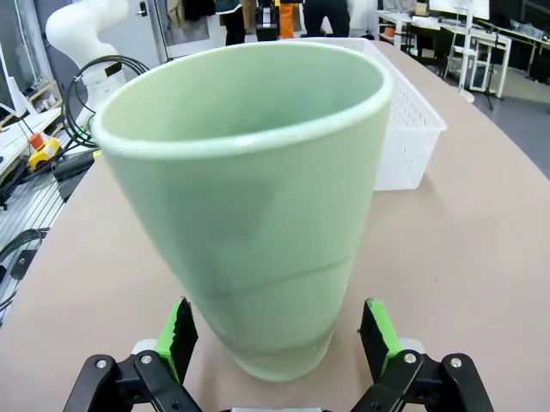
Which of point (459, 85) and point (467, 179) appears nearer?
point (467, 179)

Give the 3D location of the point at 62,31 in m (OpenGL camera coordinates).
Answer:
(-0.478, 0.414, -0.488)

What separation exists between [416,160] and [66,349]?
32.4 centimetres

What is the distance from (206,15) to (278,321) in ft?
13.157

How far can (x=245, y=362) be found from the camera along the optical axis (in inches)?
6.02

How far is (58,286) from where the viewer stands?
0.748 ft

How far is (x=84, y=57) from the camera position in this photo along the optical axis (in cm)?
57.3

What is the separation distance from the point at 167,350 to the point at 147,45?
4.166 m

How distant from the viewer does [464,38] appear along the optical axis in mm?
2198

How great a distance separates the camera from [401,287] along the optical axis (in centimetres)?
20.6

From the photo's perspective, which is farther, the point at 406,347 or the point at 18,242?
the point at 18,242

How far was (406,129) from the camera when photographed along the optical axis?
22.3cm

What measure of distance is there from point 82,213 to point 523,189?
491mm

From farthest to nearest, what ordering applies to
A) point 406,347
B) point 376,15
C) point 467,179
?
point 376,15 → point 467,179 → point 406,347

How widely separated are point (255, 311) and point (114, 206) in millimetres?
266

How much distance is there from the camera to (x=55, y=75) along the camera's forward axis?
3.528 meters

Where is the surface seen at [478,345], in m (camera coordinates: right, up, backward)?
(0.134, -0.086, -0.164)

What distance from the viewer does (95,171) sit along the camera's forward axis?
0.362 m

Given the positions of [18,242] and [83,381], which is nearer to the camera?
[83,381]

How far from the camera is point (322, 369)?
170mm

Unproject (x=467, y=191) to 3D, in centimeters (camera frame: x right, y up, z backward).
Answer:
(19.2, 2.5, -27.4)

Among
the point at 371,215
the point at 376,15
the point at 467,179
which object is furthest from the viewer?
the point at 376,15

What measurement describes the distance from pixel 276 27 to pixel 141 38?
12.621 feet
